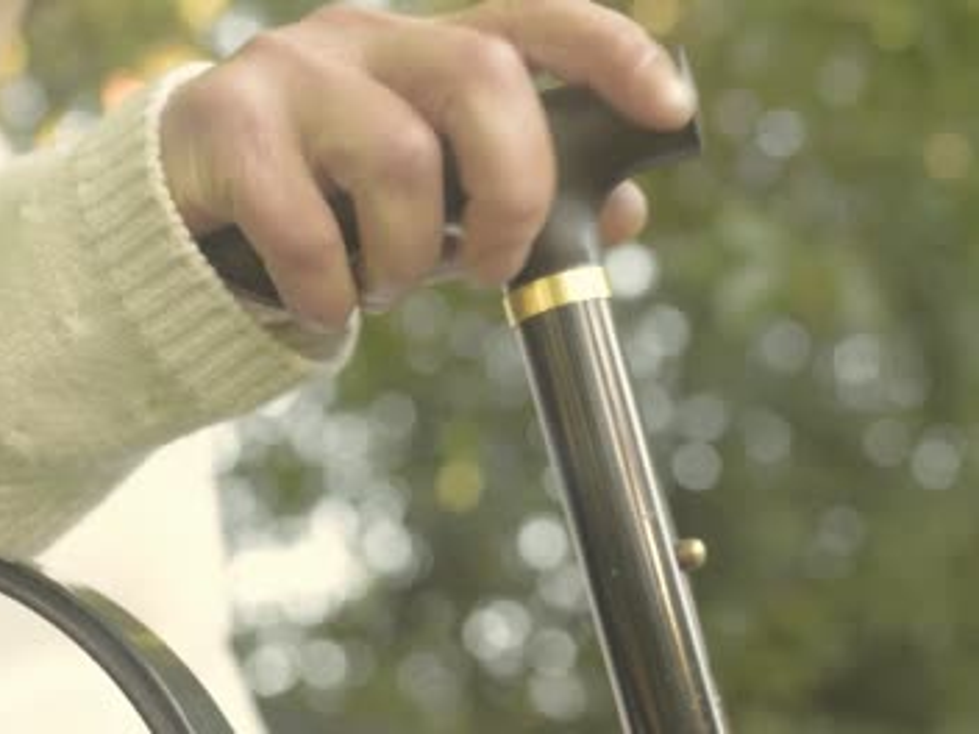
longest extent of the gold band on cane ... 2.4 centimetres
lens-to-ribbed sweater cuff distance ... 62.8 centimetres
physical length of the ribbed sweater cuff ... 7.6 centimetres
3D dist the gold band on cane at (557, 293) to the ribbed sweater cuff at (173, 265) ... 9.1 centimetres
